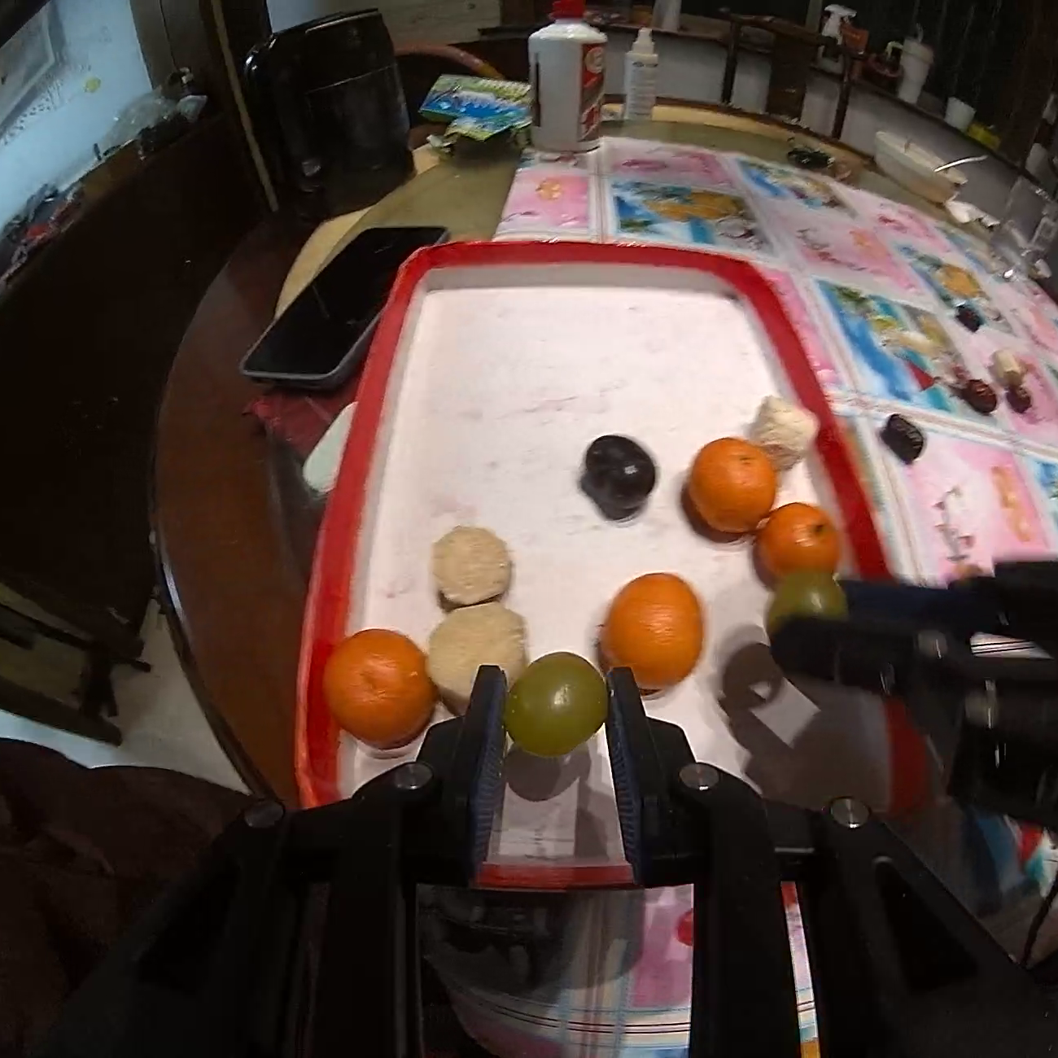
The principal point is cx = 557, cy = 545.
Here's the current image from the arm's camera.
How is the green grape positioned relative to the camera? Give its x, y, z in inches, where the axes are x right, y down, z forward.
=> (0.0, 1.5, 4.3)
